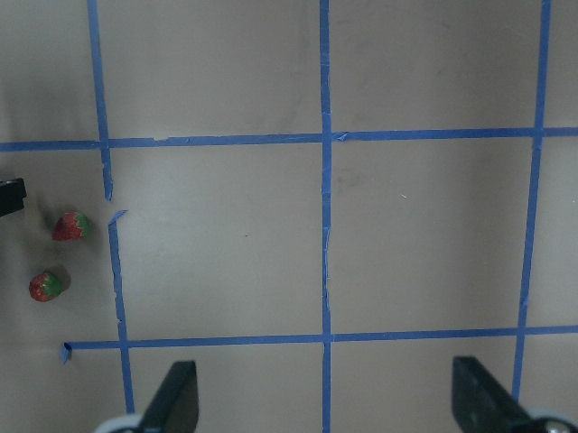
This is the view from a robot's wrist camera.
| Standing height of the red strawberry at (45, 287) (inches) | 1 |
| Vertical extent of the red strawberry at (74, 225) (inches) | 1 |
